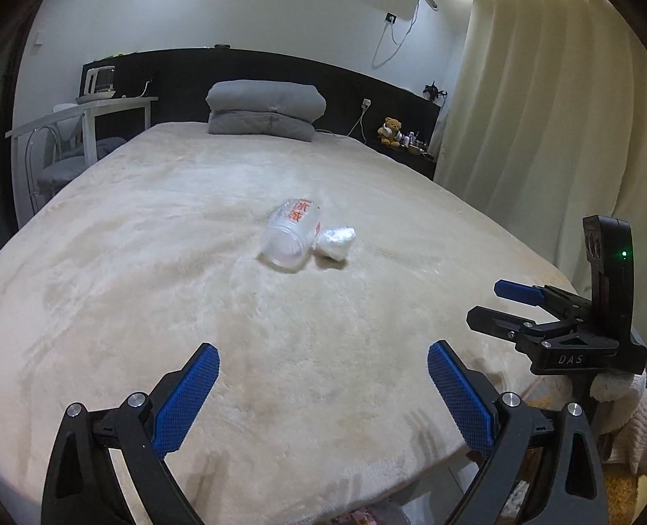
Operator: Find the crumpled white wad and give the pixel.
Robot: (335, 242)
